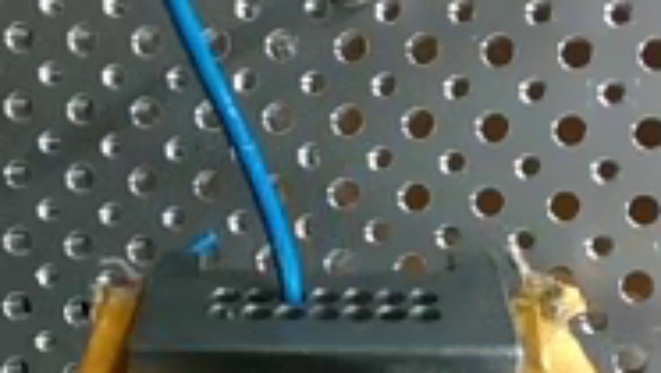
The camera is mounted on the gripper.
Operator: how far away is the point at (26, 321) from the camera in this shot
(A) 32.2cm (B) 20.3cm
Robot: A
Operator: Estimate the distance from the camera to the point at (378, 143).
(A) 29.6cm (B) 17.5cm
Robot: A
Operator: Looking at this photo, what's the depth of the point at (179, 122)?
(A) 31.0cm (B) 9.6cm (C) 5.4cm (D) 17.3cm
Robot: A
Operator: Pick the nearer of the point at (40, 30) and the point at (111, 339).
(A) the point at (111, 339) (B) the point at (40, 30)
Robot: A
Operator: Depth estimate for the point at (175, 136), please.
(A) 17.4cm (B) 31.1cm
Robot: B
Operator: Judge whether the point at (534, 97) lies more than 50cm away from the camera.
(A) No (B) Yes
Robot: A
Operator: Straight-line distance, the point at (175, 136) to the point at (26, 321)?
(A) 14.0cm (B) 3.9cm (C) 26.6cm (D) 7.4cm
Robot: D
